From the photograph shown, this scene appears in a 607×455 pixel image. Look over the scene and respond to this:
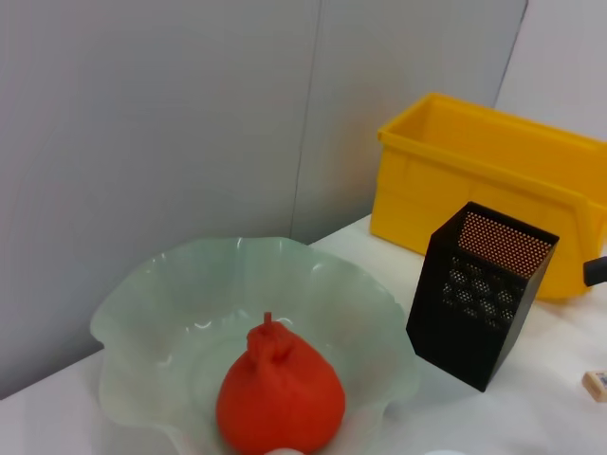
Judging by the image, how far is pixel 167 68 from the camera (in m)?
0.40

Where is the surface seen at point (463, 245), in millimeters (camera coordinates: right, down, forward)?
(136, 13, 473)

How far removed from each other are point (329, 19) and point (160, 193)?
0.687ft

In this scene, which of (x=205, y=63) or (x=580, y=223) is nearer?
(x=205, y=63)

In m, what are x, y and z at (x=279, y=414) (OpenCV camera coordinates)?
(-0.010, 0.107, 0.336)

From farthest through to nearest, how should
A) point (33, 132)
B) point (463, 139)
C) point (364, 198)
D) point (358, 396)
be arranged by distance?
point (364, 198) > point (463, 139) > point (358, 396) > point (33, 132)

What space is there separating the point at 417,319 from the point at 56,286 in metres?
0.27

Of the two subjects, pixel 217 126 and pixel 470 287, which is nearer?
pixel 470 287

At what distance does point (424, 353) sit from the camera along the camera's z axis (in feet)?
1.49

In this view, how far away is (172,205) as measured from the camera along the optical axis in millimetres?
465

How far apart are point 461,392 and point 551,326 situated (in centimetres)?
13.1

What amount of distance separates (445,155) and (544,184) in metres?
0.08

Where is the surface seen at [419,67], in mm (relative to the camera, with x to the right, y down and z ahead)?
(136, -179, 640)

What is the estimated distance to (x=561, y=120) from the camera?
789 mm

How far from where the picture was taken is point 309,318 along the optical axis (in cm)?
46.3

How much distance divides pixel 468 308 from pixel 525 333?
4.62 inches

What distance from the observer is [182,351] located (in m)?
0.43

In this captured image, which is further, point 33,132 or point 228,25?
point 228,25

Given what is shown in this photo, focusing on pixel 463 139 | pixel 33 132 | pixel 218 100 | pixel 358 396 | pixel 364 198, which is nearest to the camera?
pixel 33 132

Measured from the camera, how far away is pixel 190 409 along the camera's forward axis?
1.285 ft

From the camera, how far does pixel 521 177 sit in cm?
47.7

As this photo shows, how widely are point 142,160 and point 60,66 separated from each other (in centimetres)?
9.4

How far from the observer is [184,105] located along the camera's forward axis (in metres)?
0.43
